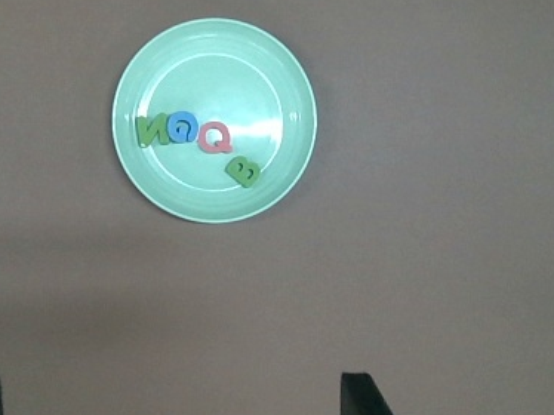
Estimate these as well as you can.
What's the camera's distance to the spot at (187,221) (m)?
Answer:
0.57
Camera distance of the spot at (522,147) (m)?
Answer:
0.62
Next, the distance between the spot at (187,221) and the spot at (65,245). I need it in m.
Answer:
0.12
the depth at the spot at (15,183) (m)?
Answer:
0.55
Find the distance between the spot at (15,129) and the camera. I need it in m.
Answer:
0.55
